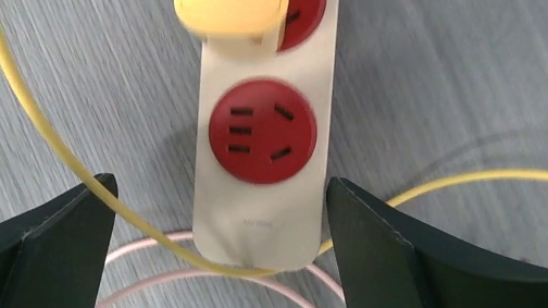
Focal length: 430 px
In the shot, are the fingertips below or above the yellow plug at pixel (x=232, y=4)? below
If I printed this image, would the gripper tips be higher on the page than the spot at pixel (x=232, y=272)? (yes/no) yes
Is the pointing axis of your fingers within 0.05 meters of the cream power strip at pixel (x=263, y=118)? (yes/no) yes
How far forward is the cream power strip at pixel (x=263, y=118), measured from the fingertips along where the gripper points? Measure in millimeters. 11 millimeters
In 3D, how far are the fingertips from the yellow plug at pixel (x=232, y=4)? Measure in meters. 0.070 meters
